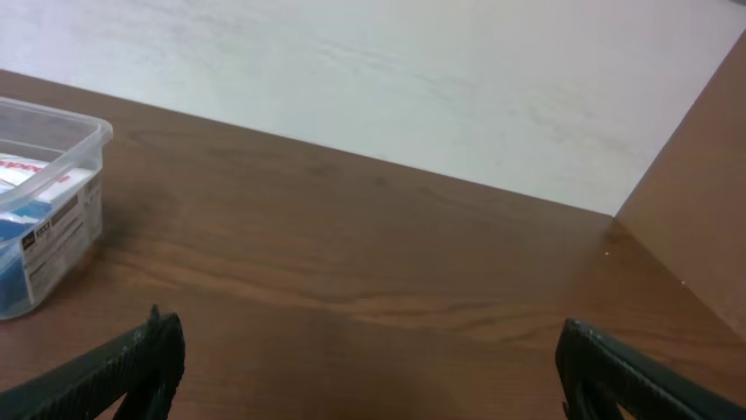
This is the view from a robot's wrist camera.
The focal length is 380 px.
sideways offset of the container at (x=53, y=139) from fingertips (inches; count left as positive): 10
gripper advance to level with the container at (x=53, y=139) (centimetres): 22
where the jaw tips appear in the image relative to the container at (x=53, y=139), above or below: below
